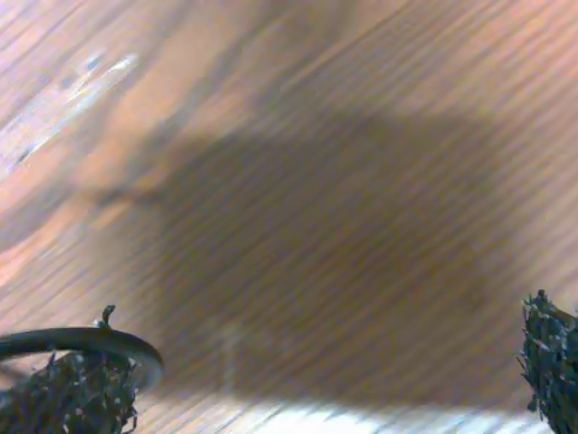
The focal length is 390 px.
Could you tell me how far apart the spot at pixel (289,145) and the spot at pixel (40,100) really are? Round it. roughly 9 cm
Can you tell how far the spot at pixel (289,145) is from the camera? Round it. roughly 13 cm
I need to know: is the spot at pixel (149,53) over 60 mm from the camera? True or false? true
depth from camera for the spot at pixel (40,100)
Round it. roughly 15 cm
